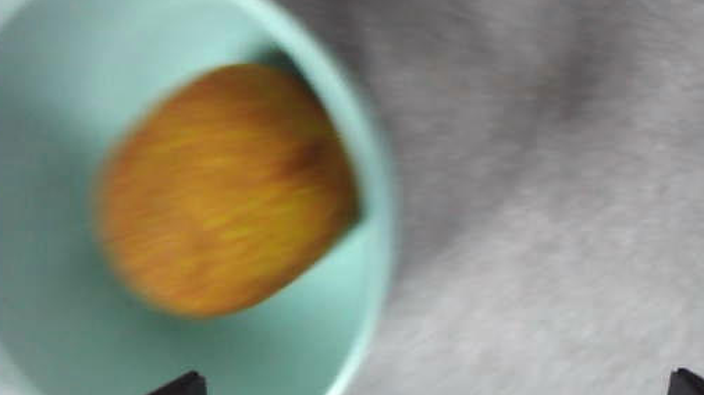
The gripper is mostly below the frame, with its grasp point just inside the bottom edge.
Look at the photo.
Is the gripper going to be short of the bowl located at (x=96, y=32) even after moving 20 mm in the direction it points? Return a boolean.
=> True
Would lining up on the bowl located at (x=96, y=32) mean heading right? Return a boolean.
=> False
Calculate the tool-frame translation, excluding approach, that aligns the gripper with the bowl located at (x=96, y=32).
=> 85 mm to the left, then 64 mm up
